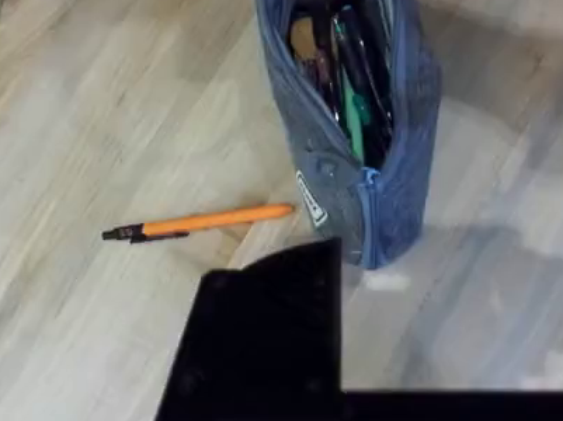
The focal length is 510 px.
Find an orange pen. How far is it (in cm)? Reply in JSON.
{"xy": [164, 229], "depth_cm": 38.3}
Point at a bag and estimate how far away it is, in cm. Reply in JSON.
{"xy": [364, 199], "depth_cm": 29.7}
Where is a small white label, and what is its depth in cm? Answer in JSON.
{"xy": [316, 212], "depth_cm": 34.0}
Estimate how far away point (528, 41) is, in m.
0.39
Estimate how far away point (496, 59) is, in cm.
39.0
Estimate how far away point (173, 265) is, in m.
0.39
